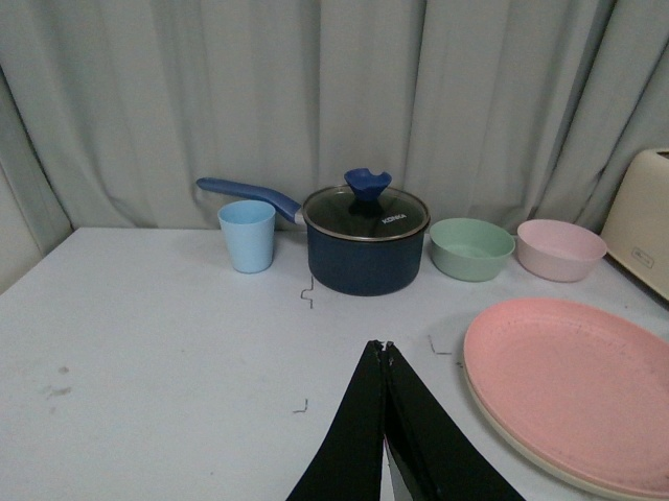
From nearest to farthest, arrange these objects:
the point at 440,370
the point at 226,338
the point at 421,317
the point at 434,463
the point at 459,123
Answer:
the point at 434,463
the point at 440,370
the point at 226,338
the point at 421,317
the point at 459,123

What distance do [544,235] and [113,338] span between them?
617mm

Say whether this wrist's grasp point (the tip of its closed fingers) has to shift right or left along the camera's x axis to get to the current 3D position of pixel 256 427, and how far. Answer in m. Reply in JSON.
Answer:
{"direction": "left", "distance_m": 0.079}

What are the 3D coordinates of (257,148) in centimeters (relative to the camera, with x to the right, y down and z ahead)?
(-10.8, -15.3, 59.0)

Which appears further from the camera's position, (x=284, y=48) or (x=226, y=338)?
(x=284, y=48)

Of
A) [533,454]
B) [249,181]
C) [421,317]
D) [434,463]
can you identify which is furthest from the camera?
[249,181]

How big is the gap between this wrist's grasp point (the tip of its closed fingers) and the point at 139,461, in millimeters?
338

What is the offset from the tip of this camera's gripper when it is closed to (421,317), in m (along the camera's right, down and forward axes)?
(0.099, 0.054, 0.413)

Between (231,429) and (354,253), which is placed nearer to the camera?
(231,429)

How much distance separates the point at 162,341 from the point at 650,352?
0.523m

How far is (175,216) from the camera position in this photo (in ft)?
2.167

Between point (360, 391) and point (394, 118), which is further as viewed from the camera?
point (394, 118)

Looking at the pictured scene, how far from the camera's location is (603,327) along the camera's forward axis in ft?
1.509

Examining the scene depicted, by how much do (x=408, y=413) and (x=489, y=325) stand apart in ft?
1.367

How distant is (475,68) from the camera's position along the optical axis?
1.692ft

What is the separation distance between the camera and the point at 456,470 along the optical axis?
6.3cm

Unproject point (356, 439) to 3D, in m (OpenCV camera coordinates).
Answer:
(0.004, 0.030, 0.068)

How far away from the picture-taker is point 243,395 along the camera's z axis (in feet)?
1.342

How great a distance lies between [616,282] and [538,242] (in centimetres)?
11.6

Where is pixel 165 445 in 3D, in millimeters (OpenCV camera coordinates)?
(-148, 166, 363)

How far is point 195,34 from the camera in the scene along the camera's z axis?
0.513 metres

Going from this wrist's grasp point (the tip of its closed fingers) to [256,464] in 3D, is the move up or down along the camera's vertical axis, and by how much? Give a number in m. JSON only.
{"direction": "down", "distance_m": 0.154}

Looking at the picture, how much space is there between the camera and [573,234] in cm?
63.3

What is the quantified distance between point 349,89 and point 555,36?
259mm

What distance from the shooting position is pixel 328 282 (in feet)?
1.823

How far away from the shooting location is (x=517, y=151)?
59.7cm

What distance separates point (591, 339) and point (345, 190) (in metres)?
0.353
